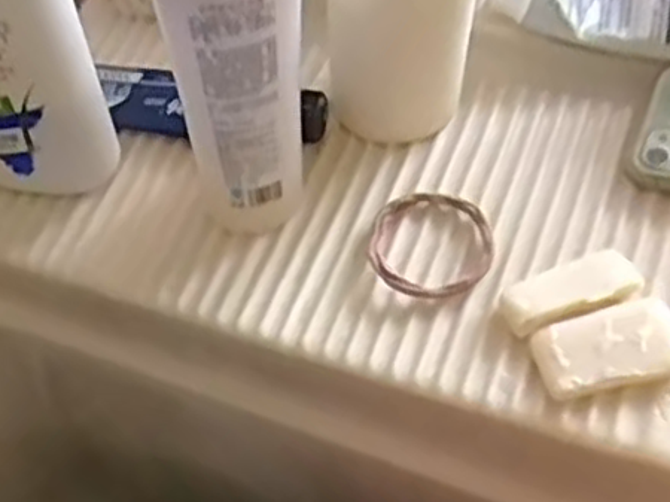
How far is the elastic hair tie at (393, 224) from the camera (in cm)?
43.5
